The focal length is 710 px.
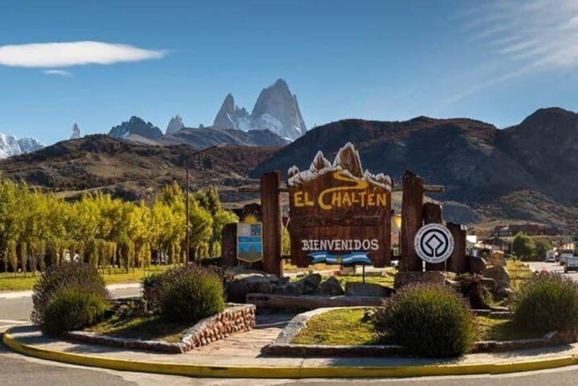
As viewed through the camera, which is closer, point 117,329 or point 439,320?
point 439,320

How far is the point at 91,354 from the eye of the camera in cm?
1354

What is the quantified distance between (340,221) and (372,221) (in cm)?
102

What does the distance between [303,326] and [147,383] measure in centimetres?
407

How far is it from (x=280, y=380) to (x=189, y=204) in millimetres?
60827

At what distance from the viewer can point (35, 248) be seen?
4838 cm

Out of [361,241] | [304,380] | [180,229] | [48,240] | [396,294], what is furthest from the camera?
[180,229]

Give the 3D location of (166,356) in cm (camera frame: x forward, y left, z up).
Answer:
(1341, 233, -310)

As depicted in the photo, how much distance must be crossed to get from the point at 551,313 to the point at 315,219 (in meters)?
9.62

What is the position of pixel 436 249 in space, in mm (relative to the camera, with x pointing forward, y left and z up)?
(21203, -4416, -1680)

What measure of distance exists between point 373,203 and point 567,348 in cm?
939

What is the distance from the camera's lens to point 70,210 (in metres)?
54.2

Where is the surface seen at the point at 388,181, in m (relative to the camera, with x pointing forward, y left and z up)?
(22.16, -3.12, 0.36)

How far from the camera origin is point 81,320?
51.8 ft

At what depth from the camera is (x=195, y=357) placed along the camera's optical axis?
1324 centimetres

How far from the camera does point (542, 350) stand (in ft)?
44.0

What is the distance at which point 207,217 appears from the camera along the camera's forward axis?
7131 cm

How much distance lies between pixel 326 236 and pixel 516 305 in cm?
836

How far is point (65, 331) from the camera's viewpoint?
15469mm

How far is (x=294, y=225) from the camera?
74.8 feet

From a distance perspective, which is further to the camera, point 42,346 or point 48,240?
point 48,240

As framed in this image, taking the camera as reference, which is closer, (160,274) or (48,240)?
(160,274)

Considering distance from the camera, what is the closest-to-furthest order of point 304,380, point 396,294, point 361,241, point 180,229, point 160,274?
point 304,380 → point 396,294 → point 160,274 → point 361,241 → point 180,229
